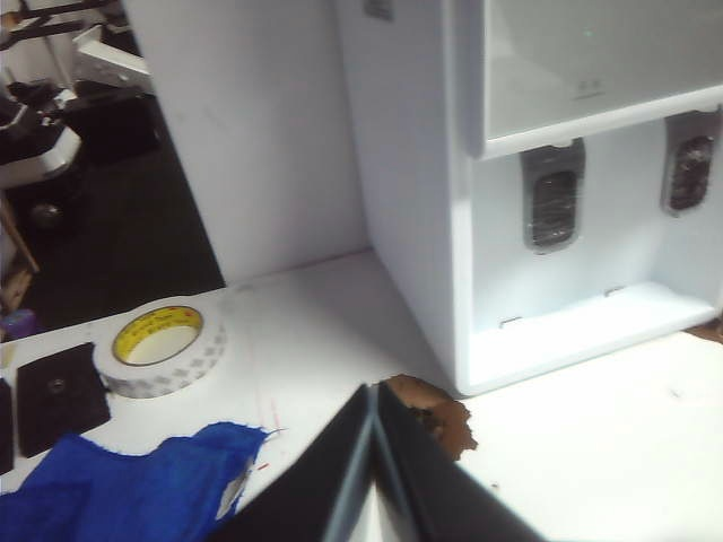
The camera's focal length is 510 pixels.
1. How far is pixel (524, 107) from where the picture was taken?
~265mm
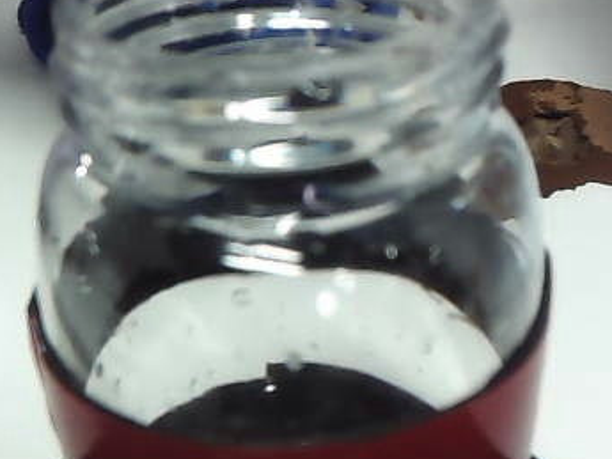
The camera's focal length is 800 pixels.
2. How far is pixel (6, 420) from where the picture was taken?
~215mm
